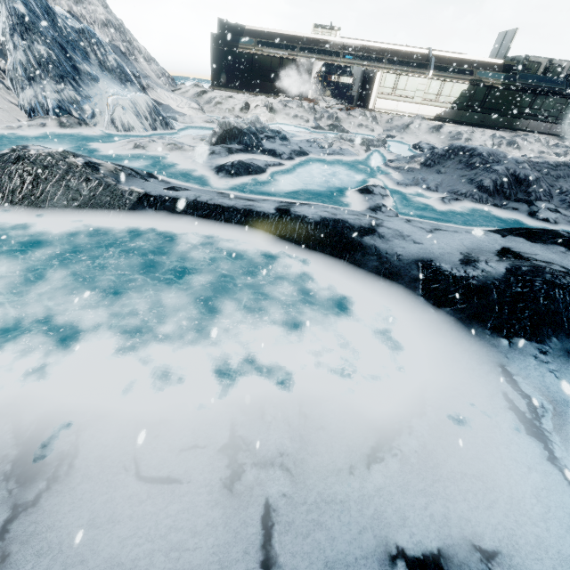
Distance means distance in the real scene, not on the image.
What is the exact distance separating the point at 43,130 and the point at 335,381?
15796 mm

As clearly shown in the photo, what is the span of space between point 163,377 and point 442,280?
214 inches

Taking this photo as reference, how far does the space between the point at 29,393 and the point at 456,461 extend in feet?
17.1

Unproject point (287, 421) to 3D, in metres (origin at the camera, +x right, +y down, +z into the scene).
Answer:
(0.03, 1.68, 3.50)

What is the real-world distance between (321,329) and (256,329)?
1.12 meters

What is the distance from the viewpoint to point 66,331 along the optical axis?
4.42 meters

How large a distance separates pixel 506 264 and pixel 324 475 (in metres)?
5.81

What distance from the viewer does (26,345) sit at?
4148 mm

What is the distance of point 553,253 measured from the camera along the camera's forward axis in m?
6.92

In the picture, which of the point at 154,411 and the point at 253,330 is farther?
the point at 253,330

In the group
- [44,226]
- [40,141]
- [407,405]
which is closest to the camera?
[407,405]

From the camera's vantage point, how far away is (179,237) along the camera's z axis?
22.3 ft

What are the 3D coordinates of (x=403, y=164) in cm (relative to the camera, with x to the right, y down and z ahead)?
(561, -569, 1345)

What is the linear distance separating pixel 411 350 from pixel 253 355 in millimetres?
2629

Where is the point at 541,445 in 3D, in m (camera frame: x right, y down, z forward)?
(3.18, 2.00, 3.54)

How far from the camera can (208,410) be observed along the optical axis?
358 cm

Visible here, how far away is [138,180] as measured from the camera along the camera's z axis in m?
8.20

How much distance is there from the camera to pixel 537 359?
4.54 meters

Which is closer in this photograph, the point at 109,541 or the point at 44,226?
the point at 109,541

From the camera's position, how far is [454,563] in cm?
254

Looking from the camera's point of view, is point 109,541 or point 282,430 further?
point 282,430

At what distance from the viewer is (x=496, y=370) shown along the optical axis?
174 inches

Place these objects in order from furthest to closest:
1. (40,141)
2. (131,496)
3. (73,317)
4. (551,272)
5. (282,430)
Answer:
1. (40,141)
2. (551,272)
3. (73,317)
4. (282,430)
5. (131,496)
